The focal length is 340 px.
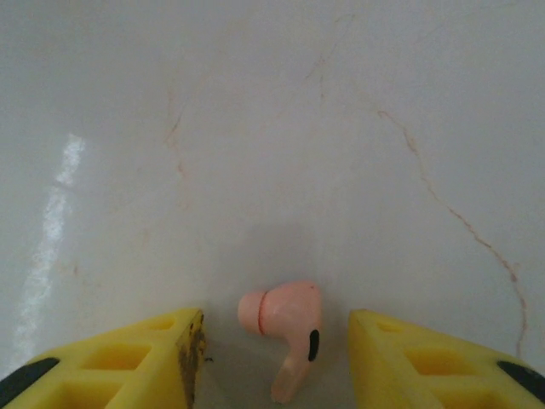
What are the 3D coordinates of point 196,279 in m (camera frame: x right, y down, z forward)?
(-0.022, 0.022, 0.097)

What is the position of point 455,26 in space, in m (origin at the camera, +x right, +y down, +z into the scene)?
(0.062, -0.060, 0.111)

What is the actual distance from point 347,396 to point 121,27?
133 mm

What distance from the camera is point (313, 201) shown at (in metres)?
0.101

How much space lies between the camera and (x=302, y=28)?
0.110 meters

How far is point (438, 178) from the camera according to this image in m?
0.103

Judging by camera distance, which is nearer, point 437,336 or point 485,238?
point 437,336

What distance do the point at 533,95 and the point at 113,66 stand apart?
0.136 metres

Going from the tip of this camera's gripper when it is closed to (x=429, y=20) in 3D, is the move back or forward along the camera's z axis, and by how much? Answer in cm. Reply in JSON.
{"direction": "forward", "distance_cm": 1.8}

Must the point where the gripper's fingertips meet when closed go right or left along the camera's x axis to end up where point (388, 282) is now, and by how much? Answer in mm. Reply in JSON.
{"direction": "right", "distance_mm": 33}

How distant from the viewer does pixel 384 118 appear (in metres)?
0.106

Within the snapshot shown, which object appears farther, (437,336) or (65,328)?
(65,328)

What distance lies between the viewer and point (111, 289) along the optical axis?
0.096 metres

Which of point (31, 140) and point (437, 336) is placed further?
point (31, 140)

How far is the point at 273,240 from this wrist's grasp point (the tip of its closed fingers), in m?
0.024

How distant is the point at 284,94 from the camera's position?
0.106 metres

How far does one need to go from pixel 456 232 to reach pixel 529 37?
0.235ft

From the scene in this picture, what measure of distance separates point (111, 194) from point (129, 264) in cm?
2.2

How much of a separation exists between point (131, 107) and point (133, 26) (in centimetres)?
2.9

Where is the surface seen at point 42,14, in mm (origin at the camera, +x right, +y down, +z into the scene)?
(-75, -63, 109)

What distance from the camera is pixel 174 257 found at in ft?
0.321

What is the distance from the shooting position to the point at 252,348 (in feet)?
0.309

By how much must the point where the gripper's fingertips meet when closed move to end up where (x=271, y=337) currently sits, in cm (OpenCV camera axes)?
(-0.1, 0.4, 0.1)

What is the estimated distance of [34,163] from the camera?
0.102 metres
